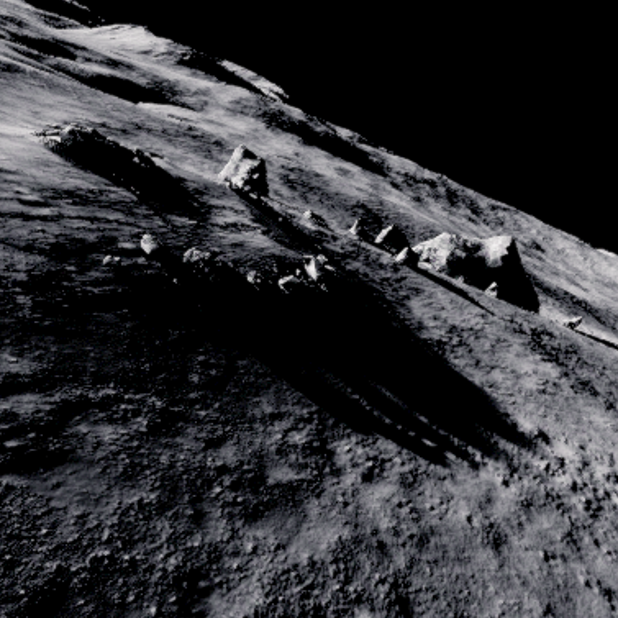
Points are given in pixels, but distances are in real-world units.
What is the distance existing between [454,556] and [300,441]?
429 cm

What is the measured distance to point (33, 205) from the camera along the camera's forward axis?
1588 centimetres

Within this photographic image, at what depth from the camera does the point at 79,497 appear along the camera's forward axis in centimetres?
785

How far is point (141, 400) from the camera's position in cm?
1110

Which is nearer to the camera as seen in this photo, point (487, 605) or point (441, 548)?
point (487, 605)

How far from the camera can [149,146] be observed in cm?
6609

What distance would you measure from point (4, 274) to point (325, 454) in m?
9.00

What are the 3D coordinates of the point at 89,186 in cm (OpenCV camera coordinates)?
(-806, -446, 1897)

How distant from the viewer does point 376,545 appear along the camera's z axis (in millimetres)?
10780

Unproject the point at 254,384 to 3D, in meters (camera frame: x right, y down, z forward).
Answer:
(-1.49, 2.06, 14.06)

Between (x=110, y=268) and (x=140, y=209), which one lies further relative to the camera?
(x=140, y=209)

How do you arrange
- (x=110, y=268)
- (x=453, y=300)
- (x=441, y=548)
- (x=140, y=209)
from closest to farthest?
(x=441, y=548) → (x=110, y=268) → (x=140, y=209) → (x=453, y=300)

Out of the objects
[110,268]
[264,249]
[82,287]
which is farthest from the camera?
[264,249]

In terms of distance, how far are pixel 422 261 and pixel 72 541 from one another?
51.2 metres

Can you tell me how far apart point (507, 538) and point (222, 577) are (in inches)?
329

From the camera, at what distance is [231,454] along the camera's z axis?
436 inches

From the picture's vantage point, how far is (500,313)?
131 feet

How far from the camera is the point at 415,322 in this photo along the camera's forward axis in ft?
89.5

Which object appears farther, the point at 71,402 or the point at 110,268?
the point at 110,268

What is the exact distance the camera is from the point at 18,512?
23.1 ft

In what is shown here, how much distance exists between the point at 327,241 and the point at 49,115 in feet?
144

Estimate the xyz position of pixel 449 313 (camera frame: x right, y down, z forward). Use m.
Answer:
(8.52, 0.36, 32.40)

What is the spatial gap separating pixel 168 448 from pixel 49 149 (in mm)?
15731
